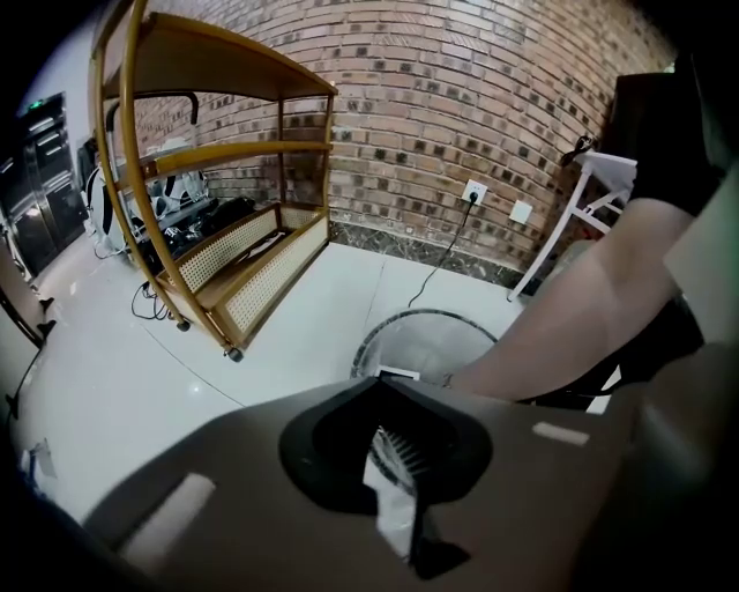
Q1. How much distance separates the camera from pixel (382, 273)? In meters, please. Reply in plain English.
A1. Measured from the camera, pixel (382, 273) is 0.739 m away.

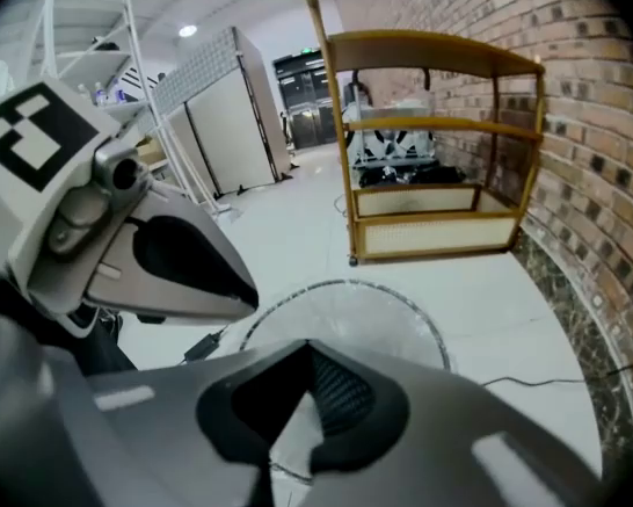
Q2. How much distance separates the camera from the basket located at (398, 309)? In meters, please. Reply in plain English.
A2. Measured from the camera, the basket located at (398, 309) is 0.204 m away.

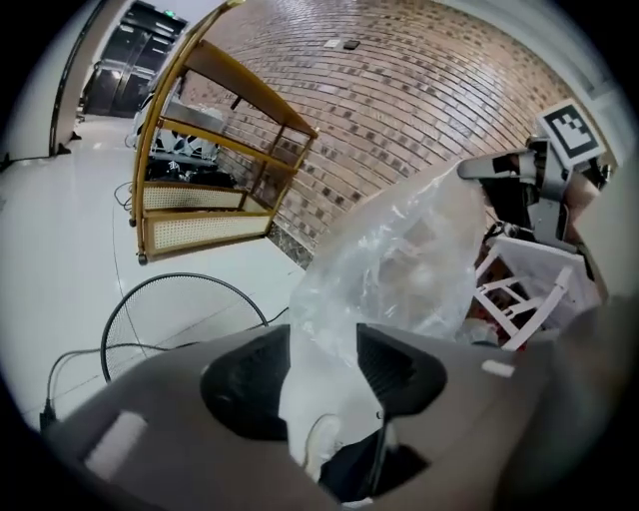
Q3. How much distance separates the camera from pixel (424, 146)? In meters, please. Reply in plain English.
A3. Measured from the camera, pixel (424, 146) is 0.525 m away.

